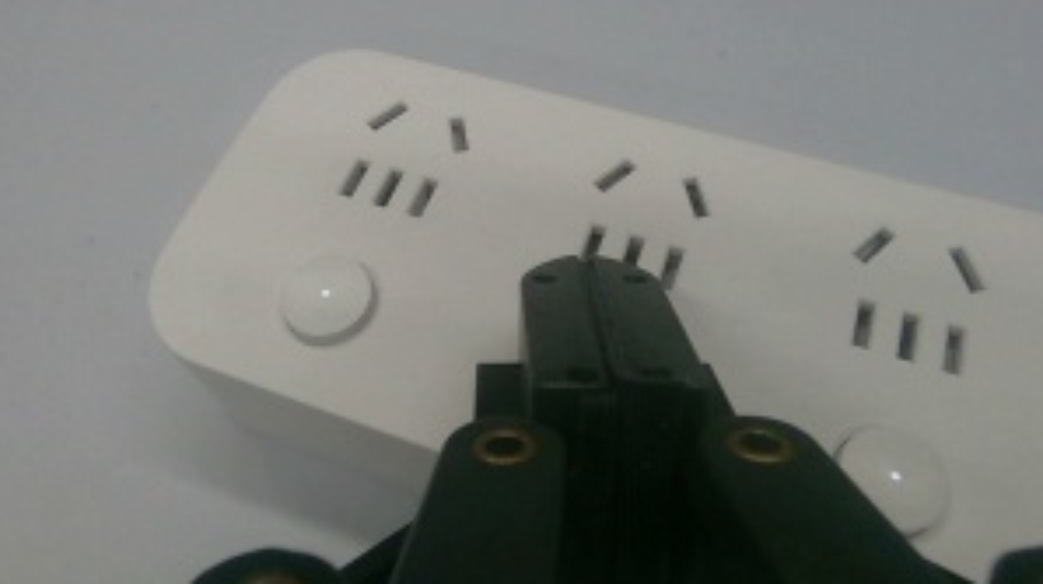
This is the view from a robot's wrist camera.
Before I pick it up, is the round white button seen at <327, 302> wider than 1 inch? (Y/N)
N
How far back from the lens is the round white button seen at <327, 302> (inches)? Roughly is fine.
5 inches
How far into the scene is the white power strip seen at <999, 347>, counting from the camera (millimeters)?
110 millimeters
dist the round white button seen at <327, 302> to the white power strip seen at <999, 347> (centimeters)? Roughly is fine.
10 centimeters
